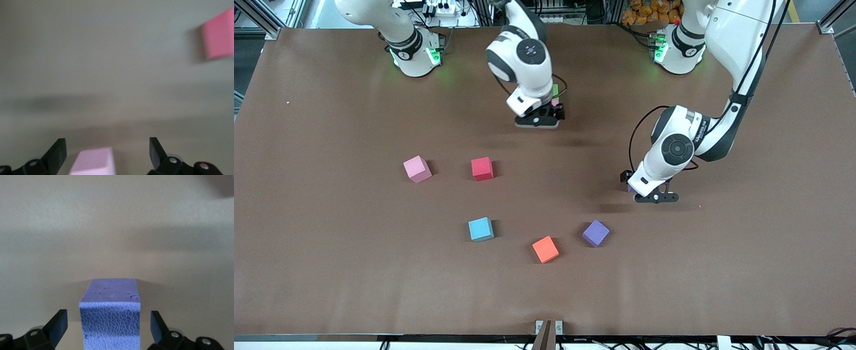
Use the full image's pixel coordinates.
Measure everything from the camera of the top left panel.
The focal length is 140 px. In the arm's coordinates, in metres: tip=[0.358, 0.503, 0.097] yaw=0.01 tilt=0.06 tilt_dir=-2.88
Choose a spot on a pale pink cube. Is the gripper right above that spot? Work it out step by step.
Pale pink cube: at (94, 161)
Spot straight below the gripper: (114, 114)
Error right in the picture: about -0.028 m
Error up in the picture: about -0.057 m
Picture right, in the arm's axes = (cos(yaw), sin(yaw)) = (cos(0.01), sin(0.01)) = (1.000, 0.010)
Picture up, in the arm's axes = (-sin(yaw), cos(yaw)) = (-0.010, 1.000)
Move = error right * picture right + error up * picture up = -0.028 * (1.000, 0.010) + (-0.057) * (-0.010, 1.000) = (-0.027, -0.057) m
Goal = tip + move = (0.358, 0.503) + (-0.027, -0.057) = (0.331, 0.446) m
Distance to move = sqrt((-0.027)^2 + (-0.057)^2) = 0.063 m
Lined up (within 0.02 m)? 0.063 >= 0.02, so no
